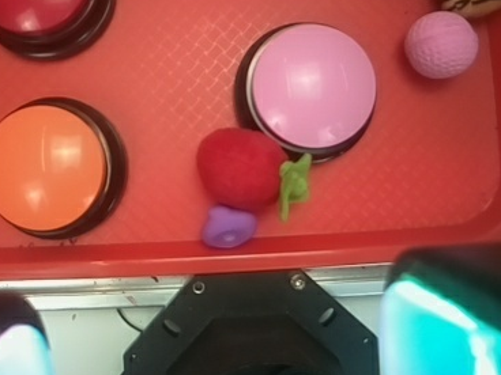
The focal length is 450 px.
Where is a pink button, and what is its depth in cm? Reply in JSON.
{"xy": [312, 87], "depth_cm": 25.2}
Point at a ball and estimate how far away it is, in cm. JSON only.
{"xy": [441, 46], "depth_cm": 26.3}
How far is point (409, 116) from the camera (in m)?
0.291
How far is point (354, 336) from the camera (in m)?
0.259
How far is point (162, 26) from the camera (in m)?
0.292
